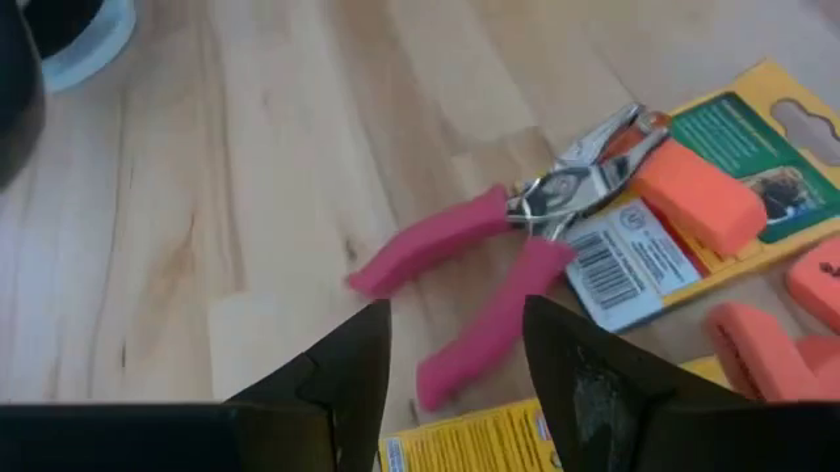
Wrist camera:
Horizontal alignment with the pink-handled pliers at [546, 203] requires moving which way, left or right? Right!
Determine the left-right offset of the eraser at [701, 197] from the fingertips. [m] Probably 0.089 m to the right.
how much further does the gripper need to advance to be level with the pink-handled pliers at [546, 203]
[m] It's 0.056 m.
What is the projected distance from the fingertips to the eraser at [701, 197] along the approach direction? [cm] Estimated 5.0 cm.
